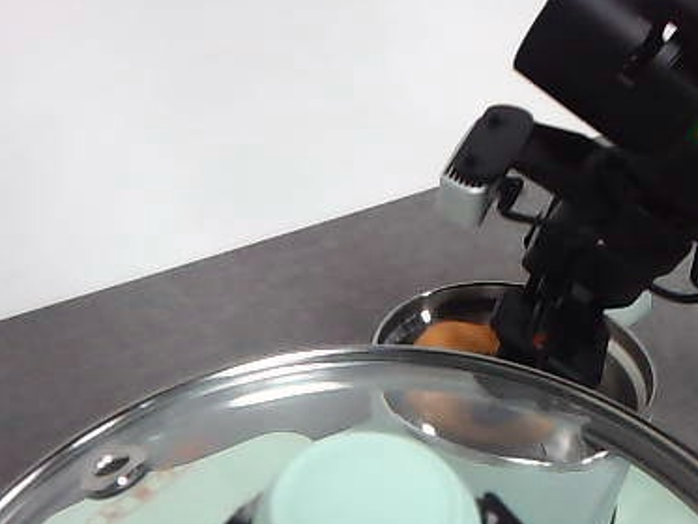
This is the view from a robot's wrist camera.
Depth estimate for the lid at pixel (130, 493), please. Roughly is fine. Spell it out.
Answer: Seventeen centimetres
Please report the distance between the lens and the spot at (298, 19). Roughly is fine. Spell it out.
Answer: Seventy-eight centimetres
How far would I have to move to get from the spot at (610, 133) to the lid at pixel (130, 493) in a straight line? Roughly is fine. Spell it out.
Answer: Twenty-seven centimetres
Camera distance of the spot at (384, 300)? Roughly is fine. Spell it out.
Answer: Seventy-seven centimetres
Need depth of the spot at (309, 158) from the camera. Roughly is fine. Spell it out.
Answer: Eighty-six centimetres
